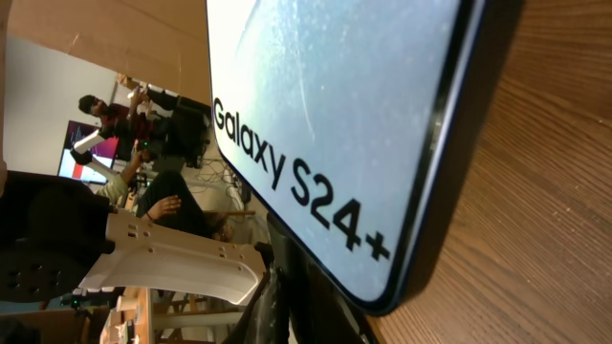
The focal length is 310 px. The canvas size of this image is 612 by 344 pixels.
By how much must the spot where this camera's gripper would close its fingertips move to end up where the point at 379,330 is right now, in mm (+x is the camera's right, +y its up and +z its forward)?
(107, -191, 341)

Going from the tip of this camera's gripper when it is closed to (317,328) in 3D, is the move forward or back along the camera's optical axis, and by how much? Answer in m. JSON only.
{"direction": "back", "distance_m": 0.034}

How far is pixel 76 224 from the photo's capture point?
0.844 ft

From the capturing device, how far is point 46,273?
0.244m

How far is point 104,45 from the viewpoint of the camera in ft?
2.124

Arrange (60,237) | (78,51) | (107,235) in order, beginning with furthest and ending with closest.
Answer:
(78,51)
(107,235)
(60,237)

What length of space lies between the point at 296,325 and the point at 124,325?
174.3 centimetres

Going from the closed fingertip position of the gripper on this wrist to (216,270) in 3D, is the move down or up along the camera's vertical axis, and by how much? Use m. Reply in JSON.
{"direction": "down", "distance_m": 0.083}

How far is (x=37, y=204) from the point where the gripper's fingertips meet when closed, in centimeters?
26.5

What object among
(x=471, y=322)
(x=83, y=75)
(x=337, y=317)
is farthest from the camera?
(x=83, y=75)

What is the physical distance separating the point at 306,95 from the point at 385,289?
3.2cm

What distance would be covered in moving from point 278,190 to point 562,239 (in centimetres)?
35.2

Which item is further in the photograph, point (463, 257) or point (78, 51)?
point (78, 51)

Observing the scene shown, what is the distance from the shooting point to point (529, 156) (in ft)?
1.093

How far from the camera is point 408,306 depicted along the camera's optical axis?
1.337ft

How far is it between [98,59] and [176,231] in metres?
0.512

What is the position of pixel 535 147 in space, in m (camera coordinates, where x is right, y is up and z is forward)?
(0.250, 0.025, 0.330)

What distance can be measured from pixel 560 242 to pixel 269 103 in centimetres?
35.8

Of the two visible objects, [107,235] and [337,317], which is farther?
[107,235]

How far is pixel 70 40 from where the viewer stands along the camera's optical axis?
2.037 ft

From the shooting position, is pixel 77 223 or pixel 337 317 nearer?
pixel 337 317

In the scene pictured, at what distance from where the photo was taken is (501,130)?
1.184 feet

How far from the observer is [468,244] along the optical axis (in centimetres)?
36.4

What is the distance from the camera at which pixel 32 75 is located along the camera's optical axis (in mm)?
3207

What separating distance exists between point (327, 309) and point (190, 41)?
781mm

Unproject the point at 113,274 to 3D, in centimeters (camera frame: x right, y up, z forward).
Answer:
(-18.2, -10.0, 29.5)

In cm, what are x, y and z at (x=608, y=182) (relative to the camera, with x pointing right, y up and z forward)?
(27.7, -1.1, 27.9)
